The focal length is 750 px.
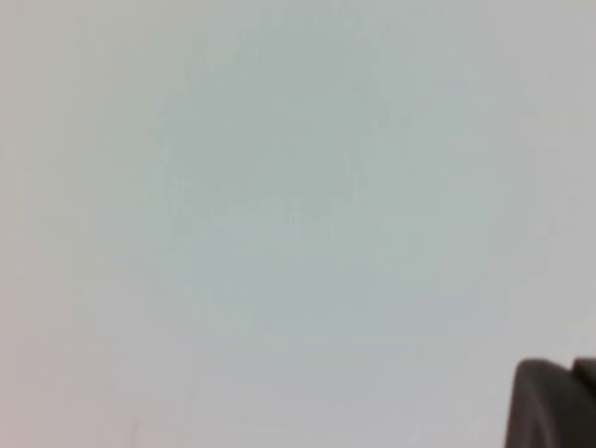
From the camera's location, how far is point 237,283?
51.2 centimetres

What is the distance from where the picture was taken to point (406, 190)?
49.5 centimetres

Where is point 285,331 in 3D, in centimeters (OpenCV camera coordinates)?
(-0.9, 7.4, 51.5)

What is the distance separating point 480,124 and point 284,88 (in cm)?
12.8

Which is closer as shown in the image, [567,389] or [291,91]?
[567,389]

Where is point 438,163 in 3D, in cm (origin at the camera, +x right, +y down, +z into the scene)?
(9.1, -3.9, 49.1)

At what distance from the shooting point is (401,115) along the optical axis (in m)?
0.488

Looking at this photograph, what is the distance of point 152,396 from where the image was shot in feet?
1.728

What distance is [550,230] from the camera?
1.621ft

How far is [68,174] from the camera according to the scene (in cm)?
50.9

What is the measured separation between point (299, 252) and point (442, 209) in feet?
0.324

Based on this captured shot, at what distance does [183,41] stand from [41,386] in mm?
263

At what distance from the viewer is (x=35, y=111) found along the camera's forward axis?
0.503 metres

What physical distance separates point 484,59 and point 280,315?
214 mm

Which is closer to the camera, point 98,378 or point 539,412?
point 539,412

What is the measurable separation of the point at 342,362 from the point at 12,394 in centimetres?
23.6

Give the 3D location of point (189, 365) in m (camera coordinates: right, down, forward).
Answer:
(-0.076, 0.099, 0.522)

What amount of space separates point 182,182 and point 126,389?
0.153m

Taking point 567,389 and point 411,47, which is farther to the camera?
point 411,47

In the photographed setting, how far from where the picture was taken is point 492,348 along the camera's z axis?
0.507 m

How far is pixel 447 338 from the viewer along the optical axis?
0.508 metres
